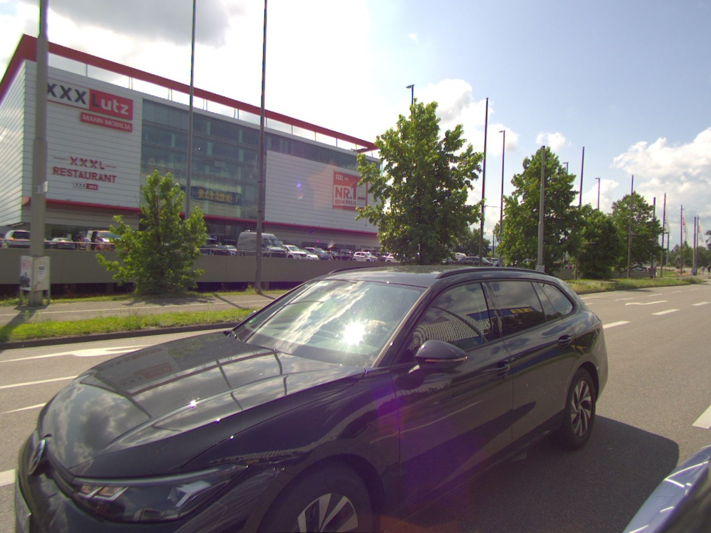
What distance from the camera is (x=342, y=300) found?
3.04 m

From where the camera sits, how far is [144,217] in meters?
14.7

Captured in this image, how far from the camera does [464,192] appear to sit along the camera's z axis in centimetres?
2193

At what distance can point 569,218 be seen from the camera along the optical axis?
3617 centimetres

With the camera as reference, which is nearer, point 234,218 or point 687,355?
point 687,355

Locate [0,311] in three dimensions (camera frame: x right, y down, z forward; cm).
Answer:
(-849, 104, 998)

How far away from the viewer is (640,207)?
54.2 metres

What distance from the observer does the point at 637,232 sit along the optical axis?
53.2 m

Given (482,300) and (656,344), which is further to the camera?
(656,344)

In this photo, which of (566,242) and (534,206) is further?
(534,206)

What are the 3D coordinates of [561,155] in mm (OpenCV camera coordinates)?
(15858, -8279, 35282)

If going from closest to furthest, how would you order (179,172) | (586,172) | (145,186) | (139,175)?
(145,186) < (586,172) < (139,175) < (179,172)

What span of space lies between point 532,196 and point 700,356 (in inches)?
1170

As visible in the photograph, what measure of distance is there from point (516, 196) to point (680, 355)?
97.0 feet

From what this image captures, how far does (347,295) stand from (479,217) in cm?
2408

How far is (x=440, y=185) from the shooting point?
25.7 m

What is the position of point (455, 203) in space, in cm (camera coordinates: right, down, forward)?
(495, -304, 2248)

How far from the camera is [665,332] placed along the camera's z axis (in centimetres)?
1028

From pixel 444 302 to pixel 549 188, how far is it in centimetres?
3414

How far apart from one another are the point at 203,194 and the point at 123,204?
13767 mm

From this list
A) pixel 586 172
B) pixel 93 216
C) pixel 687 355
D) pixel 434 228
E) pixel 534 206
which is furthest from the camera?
pixel 93 216

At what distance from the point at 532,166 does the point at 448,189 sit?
13709mm

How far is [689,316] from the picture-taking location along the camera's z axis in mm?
13637
